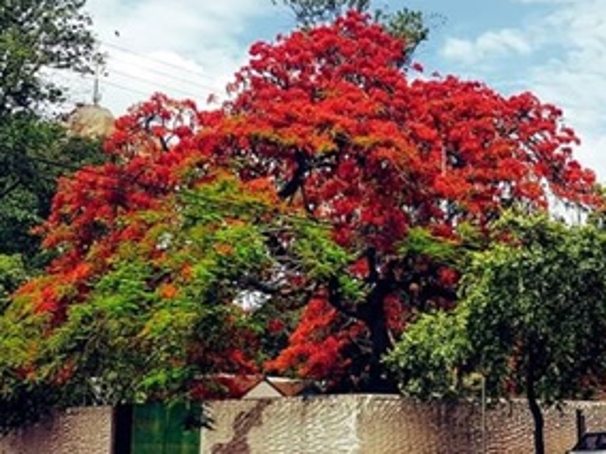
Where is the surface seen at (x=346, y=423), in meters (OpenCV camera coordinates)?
(0.99, 4.44, 23.25)

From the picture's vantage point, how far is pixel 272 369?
2790 cm

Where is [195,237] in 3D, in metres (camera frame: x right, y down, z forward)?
(-2.41, 0.24, 23.03)

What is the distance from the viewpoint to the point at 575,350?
23.3 metres

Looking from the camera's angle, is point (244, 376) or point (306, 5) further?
point (306, 5)

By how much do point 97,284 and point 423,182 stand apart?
320 inches

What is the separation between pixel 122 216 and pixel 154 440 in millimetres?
6344

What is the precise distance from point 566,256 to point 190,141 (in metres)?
9.49

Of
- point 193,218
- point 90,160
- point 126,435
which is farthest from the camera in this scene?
point 90,160

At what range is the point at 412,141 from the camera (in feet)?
82.3

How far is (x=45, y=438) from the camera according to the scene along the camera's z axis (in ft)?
99.8

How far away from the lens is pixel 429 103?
85.3ft

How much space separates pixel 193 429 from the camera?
85.7 feet

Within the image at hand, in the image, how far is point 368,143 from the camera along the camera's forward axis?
2400 cm

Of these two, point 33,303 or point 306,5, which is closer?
point 33,303

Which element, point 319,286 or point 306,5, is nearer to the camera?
point 319,286

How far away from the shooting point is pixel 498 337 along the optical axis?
75.0 feet

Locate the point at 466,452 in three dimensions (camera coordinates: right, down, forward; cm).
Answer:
(416, 578, 2630)

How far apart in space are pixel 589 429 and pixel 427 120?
1276 cm

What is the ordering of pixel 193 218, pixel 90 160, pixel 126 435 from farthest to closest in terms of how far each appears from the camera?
pixel 90 160 → pixel 126 435 → pixel 193 218

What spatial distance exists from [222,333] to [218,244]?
2.16 meters

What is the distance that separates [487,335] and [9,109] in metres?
26.1

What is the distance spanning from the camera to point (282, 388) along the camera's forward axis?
127 feet
